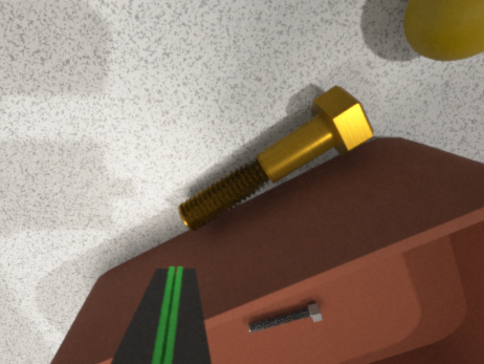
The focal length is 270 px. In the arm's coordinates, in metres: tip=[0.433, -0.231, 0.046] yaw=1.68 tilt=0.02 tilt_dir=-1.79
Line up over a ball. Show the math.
Ball: pixel (471, 1)
Spot straight below the gripper: (191, 189)
Error right in the image ≈ 0.110 m
Error up in the image ≈ 0.093 m
Image right, in the arm's axes = (cos(yaw), sin(yaw)) = (cos(1.68), sin(1.68)) = (-0.109, 0.994)
Image up, in the arm's axes = (-sin(yaw), cos(yaw)) = (-0.994, -0.109)
Move = error right * image right + error up * image up = 0.110 * (-0.109, 0.994) + 0.093 * (-0.994, -0.109) = (-0.104, 0.099) m
Target = tip + move = (0.433, -0.231) + (-0.104, 0.099) = (0.329, -0.132) m
Length of the move = sqrt((-0.104)^2 + 0.099^2) = 0.144 m
Already lined up (within 0.02 m)? 0.144 >= 0.02, so no
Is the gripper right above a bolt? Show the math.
Bolt: pixel (285, 155)
Spot straight below the gripper: (191, 189)
Error right in the image ≈ 0.052 m
Error up in the image ≈ 0.030 m
Image right, in the arm's axes = (cos(yaw), sin(yaw)) = (cos(1.68), sin(1.68)) = (-0.109, 0.994)
Image up, in the arm's axes = (-sin(yaw), cos(yaw)) = (-0.994, -0.109)
Move = error right * image right + error up * image up = 0.052 * (-0.109, 0.994) + 0.030 * (-0.994, -0.109) = (-0.035, 0.048) m
Target = tip + move = (0.433, -0.231) + (-0.035, 0.048) = (0.398, -0.183) m
Length of the move = sqrt((-0.035)^2 + 0.048^2) = 0.059 m
Lined up (within 0.02 m)? 0.059 >= 0.02, so no
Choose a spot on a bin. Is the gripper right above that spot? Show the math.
Bin: pixel (382, 327)
Spot straight below the gripper: (191, 189)
Error right in the image ≈ 0.152 m
Error up in the image ≈ -0.119 m
Image right, in the arm's axes = (cos(yaw), sin(yaw)) = (cos(1.68), sin(1.68)) = (-0.109, 0.994)
Image up, in the arm's axes = (-sin(yaw), cos(yaw)) = (-0.994, -0.109)
Move = error right * image right + error up * image up = 0.152 * (-0.109, 0.994) + (-0.119) * (-0.994, -0.109) = (0.102, 0.164) m
Target = tip + move = (0.433, -0.231) + (0.102, 0.164) = (0.535, -0.067) m
Length of the move = sqrt(0.102^2 + 0.164^2) = 0.193 m
Lined up (within 0.02 m)? 0.193 >= 0.02, so no
